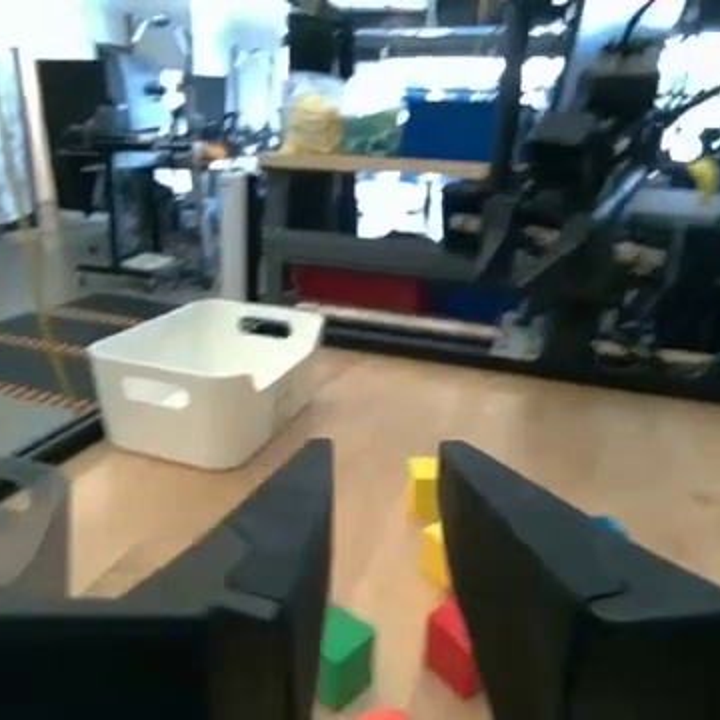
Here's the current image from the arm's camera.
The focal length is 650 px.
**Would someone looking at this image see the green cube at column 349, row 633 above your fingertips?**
no

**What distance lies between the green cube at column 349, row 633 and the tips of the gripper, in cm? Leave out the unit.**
21.8

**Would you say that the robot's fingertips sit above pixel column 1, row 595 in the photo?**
yes

